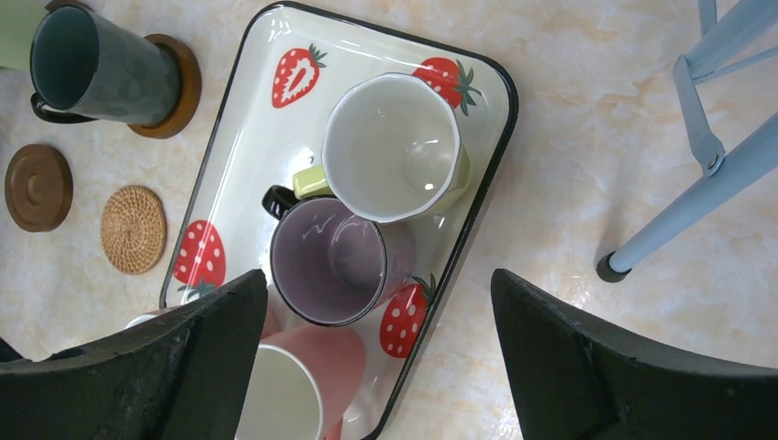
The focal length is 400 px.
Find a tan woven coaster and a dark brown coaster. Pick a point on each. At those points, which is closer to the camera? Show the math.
Tan woven coaster: at (133, 225), depth ≈ 43.8 cm
Dark brown coaster: at (38, 178), depth ≈ 48.5 cm
Depths: 43.8 < 48.5
Closer: tan woven coaster
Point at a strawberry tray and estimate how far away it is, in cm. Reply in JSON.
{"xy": [271, 119], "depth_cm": 38.1}
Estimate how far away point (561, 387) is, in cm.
9.1
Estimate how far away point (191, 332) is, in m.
0.089
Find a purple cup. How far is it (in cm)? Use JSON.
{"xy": [341, 256], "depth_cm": 34.8}
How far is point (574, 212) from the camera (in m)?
0.299
